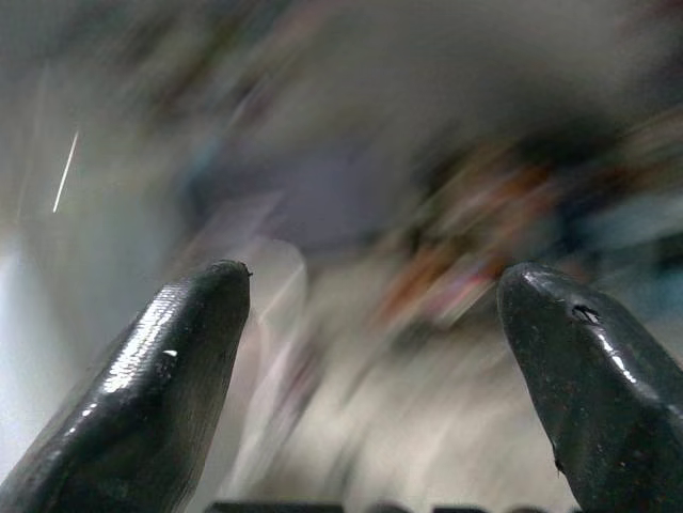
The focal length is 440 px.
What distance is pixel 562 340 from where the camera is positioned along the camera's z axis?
76 mm

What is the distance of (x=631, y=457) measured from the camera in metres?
0.061

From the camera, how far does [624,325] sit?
0.067 metres

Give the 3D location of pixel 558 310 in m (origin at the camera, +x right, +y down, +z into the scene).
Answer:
(0.038, 0.009, 0.078)

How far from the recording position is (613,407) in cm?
6.3

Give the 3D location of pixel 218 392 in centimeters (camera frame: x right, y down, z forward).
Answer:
(-2.4, 2.6, 8.3)

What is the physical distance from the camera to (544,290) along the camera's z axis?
0.084m

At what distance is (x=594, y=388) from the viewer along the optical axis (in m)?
0.067

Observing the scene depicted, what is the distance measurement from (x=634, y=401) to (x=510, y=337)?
42 millimetres

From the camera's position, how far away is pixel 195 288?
77 mm

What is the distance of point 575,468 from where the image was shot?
0.241 feet

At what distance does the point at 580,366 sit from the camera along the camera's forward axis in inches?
2.77

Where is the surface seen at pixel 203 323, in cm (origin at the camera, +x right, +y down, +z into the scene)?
(-2.3, 1.1, 7.2)
